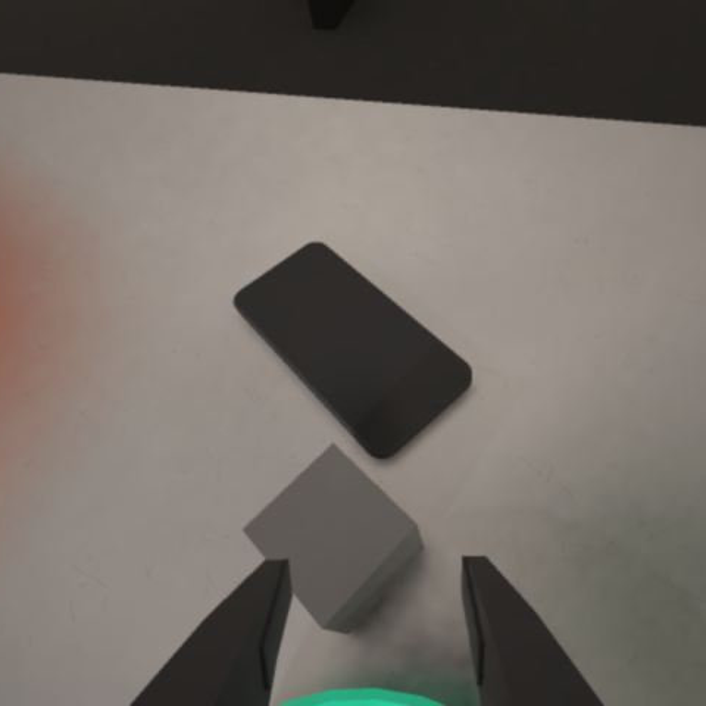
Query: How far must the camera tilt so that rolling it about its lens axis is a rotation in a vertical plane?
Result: 56°
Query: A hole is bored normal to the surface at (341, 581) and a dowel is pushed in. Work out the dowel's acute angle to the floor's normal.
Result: 0°
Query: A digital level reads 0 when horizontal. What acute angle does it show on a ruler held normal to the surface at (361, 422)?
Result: 89°
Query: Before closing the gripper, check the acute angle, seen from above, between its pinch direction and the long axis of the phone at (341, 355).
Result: 49°
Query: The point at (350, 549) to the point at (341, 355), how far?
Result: 5in
